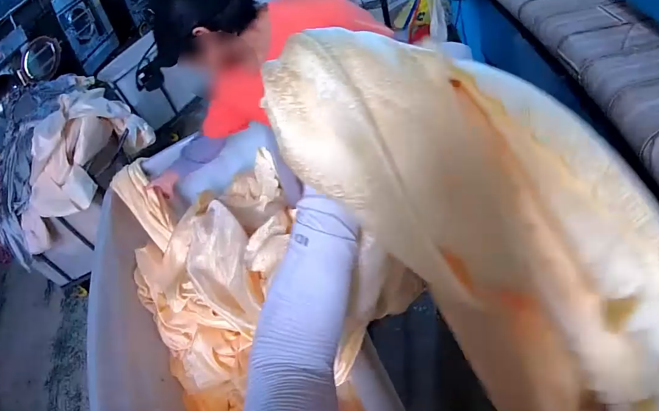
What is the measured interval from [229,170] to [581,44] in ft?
3.922

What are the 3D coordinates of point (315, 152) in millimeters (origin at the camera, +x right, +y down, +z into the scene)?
(-12, -40, 285)

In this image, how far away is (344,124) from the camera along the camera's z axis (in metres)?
0.268

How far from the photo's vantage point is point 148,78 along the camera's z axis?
73.0cm

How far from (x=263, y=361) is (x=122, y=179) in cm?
120.7

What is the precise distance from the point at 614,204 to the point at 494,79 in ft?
0.570

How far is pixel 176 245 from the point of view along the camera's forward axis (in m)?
1.135

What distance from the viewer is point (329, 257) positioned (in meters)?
0.329

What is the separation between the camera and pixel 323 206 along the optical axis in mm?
341

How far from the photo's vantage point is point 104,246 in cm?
108.8

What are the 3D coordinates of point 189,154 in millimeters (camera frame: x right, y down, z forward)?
(-456, -156, 1133)

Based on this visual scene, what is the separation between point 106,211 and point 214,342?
2.016 ft

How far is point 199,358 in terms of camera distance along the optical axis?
40.96 inches

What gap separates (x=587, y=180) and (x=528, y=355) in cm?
17.6

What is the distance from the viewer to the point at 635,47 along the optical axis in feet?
2.221

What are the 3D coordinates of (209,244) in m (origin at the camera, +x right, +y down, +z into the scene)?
(-0.362, 0.113, 1.072)

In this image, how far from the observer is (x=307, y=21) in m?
0.719

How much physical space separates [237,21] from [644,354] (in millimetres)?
861
